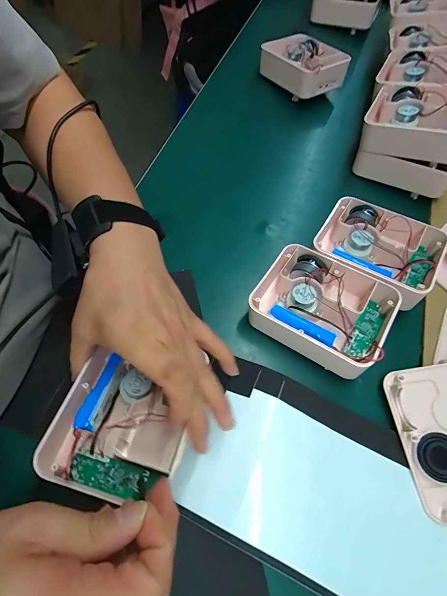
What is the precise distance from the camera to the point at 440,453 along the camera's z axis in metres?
0.275

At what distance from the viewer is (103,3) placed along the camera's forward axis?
1.460 metres

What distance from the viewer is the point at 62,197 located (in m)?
0.293

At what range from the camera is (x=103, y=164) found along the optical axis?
0.932ft

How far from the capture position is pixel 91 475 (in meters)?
0.240

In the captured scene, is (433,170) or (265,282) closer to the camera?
(265,282)

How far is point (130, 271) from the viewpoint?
0.781 feet

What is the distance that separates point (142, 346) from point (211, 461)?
0.425 ft

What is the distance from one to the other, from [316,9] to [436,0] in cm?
21.4

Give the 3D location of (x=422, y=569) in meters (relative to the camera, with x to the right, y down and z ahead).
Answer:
(0.155, 0.212, 0.244)

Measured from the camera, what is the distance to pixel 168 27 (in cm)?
87.3

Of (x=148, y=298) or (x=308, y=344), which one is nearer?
(x=148, y=298)

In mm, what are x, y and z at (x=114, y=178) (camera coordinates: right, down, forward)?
(-100, -109, 286)

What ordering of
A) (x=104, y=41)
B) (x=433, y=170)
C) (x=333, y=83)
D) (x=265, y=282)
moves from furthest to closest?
1. (x=104, y=41)
2. (x=333, y=83)
3. (x=433, y=170)
4. (x=265, y=282)

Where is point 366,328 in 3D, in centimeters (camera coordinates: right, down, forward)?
(14.5, 3.1, 31.6)

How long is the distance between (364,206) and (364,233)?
0.134 feet

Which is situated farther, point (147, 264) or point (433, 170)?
point (433, 170)

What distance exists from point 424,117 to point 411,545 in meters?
0.464

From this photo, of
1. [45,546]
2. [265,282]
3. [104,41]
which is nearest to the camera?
[45,546]

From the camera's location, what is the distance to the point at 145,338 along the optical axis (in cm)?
21.8

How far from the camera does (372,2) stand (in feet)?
1.934

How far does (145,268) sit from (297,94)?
0.437m

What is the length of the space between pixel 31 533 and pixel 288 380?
22.0 cm
